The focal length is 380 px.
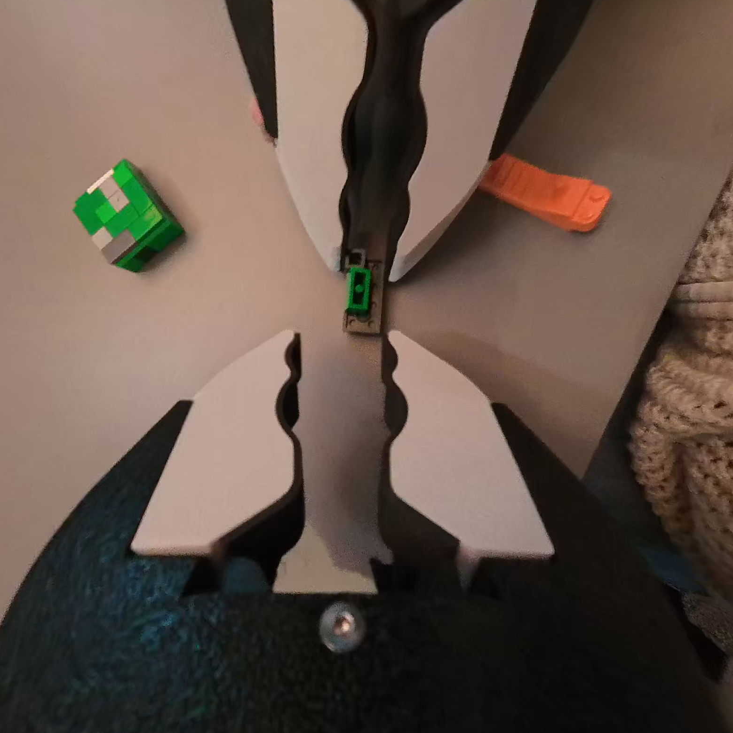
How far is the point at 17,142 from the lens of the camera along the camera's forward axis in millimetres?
177

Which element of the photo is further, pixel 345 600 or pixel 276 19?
pixel 276 19

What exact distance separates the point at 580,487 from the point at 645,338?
4.62 inches

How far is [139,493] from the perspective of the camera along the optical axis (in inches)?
2.68

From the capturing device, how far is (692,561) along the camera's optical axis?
23.9cm

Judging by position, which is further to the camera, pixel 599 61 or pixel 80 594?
pixel 599 61

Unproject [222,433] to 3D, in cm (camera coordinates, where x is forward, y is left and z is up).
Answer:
(8.2, 3.3, -1.5)

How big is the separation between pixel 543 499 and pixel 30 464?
224 mm

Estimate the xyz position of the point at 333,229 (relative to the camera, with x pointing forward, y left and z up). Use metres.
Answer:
(0.139, 0.013, 0.051)

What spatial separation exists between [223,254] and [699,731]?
18.9cm

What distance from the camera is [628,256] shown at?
0.537ft

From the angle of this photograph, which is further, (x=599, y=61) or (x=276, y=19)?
(x=599, y=61)

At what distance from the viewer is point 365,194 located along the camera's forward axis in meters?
0.17

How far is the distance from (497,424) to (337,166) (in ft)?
0.31

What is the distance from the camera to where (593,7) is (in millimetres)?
165

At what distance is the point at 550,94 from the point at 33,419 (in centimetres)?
28.0

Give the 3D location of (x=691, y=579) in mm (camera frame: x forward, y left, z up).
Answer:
(280, -220, -146)

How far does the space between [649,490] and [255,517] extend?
23.8cm

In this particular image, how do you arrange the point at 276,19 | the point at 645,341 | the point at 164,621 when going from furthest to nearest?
the point at 645,341
the point at 276,19
the point at 164,621

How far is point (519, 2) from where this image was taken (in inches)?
3.83

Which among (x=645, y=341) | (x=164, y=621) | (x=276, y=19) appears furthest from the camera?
(x=645, y=341)

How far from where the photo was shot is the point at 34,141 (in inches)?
6.94

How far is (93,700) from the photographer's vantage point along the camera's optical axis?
4.1cm
